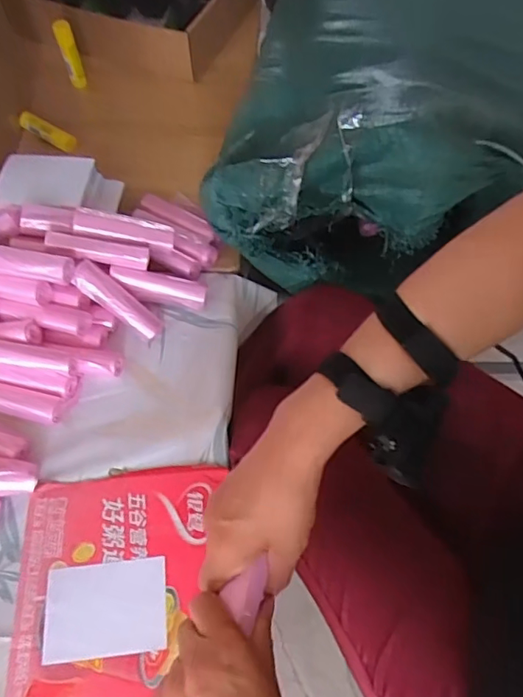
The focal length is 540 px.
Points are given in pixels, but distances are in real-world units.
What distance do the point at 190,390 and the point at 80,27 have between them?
0.68 metres

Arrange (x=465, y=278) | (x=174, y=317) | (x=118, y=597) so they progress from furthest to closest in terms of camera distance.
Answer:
1. (x=174, y=317)
2. (x=118, y=597)
3. (x=465, y=278)

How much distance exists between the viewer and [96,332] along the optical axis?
0.63m

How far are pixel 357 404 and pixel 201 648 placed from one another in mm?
184

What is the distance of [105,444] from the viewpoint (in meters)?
0.58

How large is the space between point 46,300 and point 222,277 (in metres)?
0.22

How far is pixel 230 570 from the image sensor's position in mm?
376

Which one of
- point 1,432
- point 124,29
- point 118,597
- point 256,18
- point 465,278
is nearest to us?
point 465,278

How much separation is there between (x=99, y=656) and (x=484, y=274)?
0.45 metres

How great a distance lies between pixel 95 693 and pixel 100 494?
0.570 feet

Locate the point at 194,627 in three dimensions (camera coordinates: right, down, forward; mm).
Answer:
(-45, 187, 360)

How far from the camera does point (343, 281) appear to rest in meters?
0.71

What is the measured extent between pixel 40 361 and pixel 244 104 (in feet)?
1.58

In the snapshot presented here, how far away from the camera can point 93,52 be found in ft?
3.00

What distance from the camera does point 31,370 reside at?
0.60m

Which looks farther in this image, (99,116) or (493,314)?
(99,116)

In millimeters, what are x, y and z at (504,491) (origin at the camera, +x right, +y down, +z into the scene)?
(219, 129, 490)

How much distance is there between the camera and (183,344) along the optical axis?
2.127 feet

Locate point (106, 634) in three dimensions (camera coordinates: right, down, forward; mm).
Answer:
(-141, 260, 488)

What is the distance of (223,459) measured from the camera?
569 millimetres

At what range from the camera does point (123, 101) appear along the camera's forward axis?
2.888ft

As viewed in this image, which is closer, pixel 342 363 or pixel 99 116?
pixel 342 363
